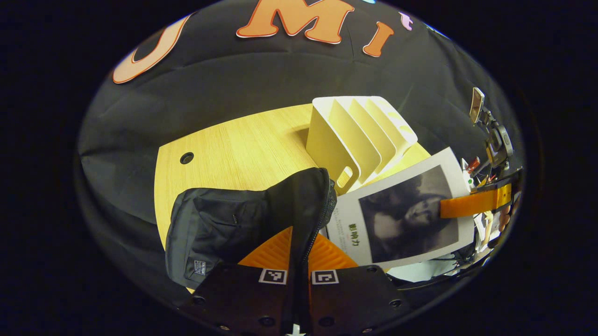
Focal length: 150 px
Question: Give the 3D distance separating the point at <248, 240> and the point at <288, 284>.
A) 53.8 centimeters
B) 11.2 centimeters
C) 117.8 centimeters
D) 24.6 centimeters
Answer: D

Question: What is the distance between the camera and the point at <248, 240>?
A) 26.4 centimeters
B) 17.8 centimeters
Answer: A

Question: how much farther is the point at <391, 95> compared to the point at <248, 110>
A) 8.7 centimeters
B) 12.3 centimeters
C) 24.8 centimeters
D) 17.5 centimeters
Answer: A

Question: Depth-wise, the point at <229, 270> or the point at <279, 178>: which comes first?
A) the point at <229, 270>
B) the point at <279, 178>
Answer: A

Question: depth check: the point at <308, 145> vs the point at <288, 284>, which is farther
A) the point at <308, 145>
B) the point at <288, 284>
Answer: A

